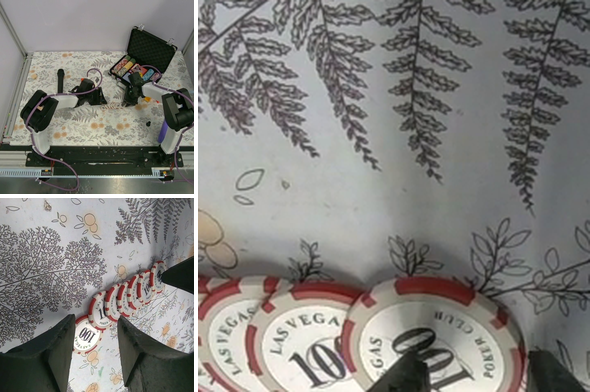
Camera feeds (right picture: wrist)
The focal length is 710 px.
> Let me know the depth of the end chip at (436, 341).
14.5 cm
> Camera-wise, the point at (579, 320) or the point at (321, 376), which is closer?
the point at (579, 320)
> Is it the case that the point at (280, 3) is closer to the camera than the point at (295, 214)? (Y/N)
Y
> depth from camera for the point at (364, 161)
13.8 cm
